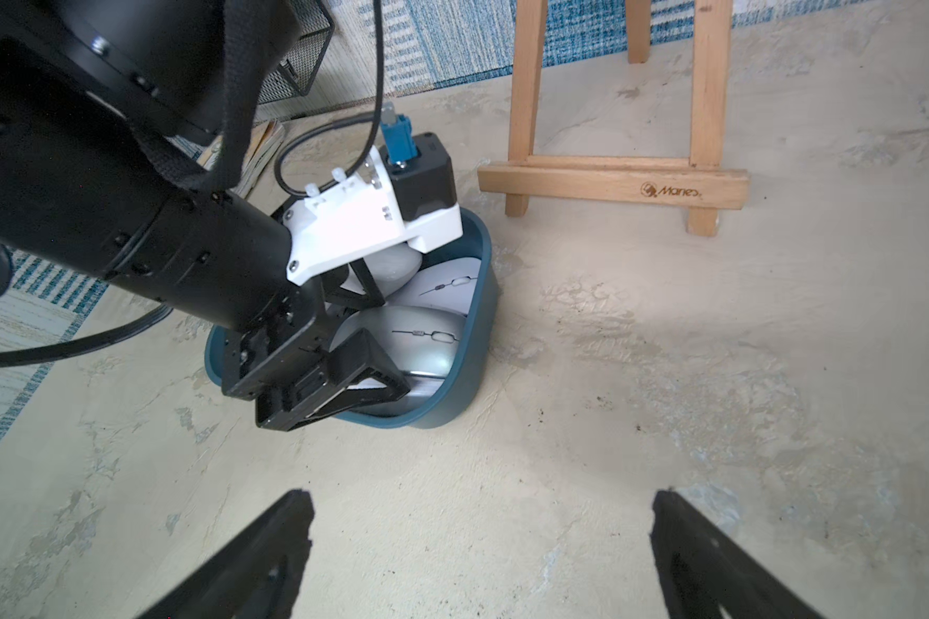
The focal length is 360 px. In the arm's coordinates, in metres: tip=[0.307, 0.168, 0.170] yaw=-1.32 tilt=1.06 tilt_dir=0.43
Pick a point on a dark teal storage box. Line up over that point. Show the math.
Dark teal storage box: at (461, 386)
Where the gripper would land: (560, 538)
Error right in the picture ≈ -0.051 m
Error up in the picture ≈ 0.081 m
Picture right, in the arm's axes = (cos(yaw), sin(yaw)) = (cos(-1.32), sin(-1.32)) = (0.248, -0.969)
Picture up, in the arm's axes = (-sin(yaw), cos(yaw)) = (0.969, 0.248)
Move = error right × picture right + error up × picture up = -0.051 × (0.248, -0.969) + 0.081 × (0.969, 0.248) = (0.066, 0.070) m
New position = tip + move = (0.307, 0.168) + (0.066, 0.070) = (0.373, 0.238) m
Length of the move = √(0.066² + 0.070²) = 0.096 m
Lined up before moving (within 0.02 m)? 0.096 ≥ 0.02, so no
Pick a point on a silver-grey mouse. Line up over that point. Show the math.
Silver-grey mouse: at (418, 334)
Where the gripper would land: (560, 538)
Error right in the picture ≈ -0.080 m
Error up in the picture ≈ 0.116 m
Picture right, in the arm's axes = (cos(yaw), sin(yaw)) = (cos(-1.32), sin(-1.32)) = (0.248, -0.969)
Picture up, in the arm's axes = (-sin(yaw), cos(yaw)) = (0.969, 0.248)
Move = error right × picture right + error up × picture up = -0.080 × (0.248, -0.969) + 0.116 × (0.969, 0.248) = (0.093, 0.106) m
New position = tip + move = (0.307, 0.168) + (0.093, 0.106) = (0.400, 0.274) m
Length of the move = √(0.093² + 0.106²) = 0.141 m
Lined up before moving (within 0.02 m)? 0.141 ≥ 0.02, so no
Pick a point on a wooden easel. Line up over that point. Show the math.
Wooden easel: at (692, 182)
Where the gripper would land: (560, 538)
Error right in the picture ≈ 0.116 m
Error up in the picture ≈ 0.185 m
Picture right, in the arm's axes = (cos(yaw), sin(yaw)) = (cos(-1.32), sin(-1.32)) = (0.248, -0.969)
Picture up, in the arm's axes = (-sin(yaw), cos(yaw)) = (0.969, 0.248)
Move = error right × picture right + error up × picture up = 0.116 × (0.248, -0.969) + 0.185 × (0.969, 0.248) = (0.208, -0.067) m
New position = tip + move = (0.307, 0.168) + (0.208, -0.067) = (0.515, 0.101) m
Length of the move = √(0.208² + (-0.067)²) = 0.219 m
Lined up before moving (within 0.02 m)? 0.219 ≥ 0.02, so no
